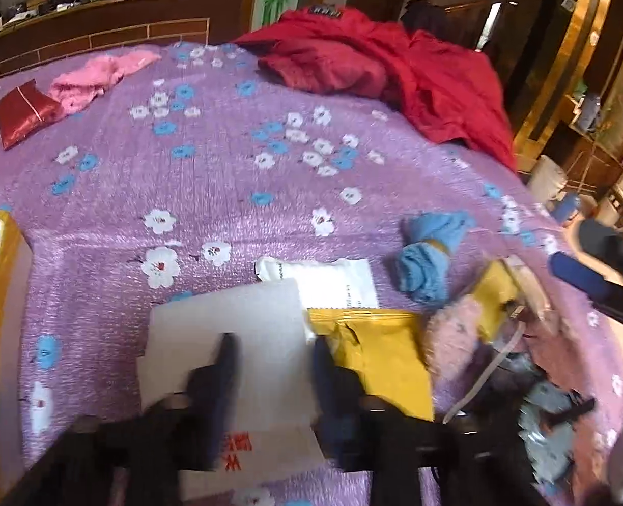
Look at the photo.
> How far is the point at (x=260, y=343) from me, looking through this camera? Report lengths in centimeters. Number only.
11.5
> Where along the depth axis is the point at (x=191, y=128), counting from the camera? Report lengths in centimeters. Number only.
27.3
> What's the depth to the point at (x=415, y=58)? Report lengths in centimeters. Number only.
38.8
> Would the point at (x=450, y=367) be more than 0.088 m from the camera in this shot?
yes
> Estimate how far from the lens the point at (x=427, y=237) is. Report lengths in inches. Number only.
8.1
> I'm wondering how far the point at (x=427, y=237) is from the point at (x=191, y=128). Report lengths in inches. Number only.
9.2
